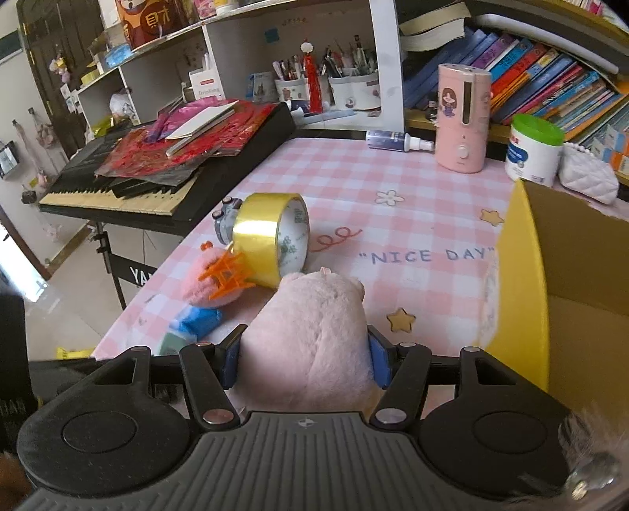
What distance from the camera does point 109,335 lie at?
0.284 meters

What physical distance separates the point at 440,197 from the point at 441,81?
0.571 feet

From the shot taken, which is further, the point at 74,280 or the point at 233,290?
the point at 74,280

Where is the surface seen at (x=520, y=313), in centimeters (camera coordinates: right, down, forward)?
(12.2, 2.9, 13.1)

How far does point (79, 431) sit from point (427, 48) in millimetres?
582

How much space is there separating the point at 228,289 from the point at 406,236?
20.1 cm

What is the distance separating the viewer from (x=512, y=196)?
0.186 m

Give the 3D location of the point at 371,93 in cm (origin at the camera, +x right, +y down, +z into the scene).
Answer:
(15.6, -38.9, 59.1)

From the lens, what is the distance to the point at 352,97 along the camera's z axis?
0.614m

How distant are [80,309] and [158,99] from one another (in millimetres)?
1344

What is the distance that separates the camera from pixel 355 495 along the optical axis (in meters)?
0.036

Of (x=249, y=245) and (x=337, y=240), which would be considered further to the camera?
(x=337, y=240)

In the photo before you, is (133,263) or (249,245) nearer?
(249,245)

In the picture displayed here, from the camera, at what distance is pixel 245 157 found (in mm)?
473

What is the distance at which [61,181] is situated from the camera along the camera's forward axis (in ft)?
2.496

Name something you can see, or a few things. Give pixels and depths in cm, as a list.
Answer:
- spray bottle [398,138]: 44.7 cm
- pale pink plush toy [311,338]: 11.2 cm
- open yellow cardboard box [523,276]: 14.0 cm
- pink humidifier [464,118]: 33.3 cm
- yellow tape roll [267,236]: 23.9 cm
- pink checked tablecloth [394,219]: 34.2 cm

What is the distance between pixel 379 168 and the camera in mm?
433

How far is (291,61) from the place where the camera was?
0.649m
